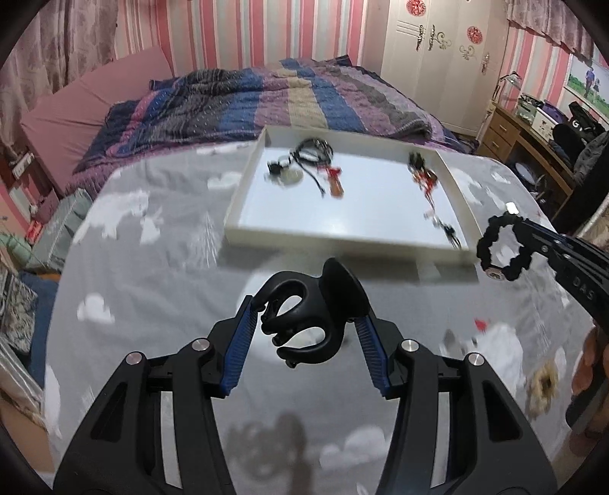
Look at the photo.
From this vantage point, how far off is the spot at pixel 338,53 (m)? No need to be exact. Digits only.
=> 2.0
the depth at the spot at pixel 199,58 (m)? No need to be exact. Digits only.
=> 1.8
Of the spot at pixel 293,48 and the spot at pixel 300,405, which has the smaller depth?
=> spot at pixel 300,405
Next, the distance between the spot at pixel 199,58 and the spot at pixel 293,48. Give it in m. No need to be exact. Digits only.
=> 1.1
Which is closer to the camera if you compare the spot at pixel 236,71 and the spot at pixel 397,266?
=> spot at pixel 397,266
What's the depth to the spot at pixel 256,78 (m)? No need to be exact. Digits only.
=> 1.3
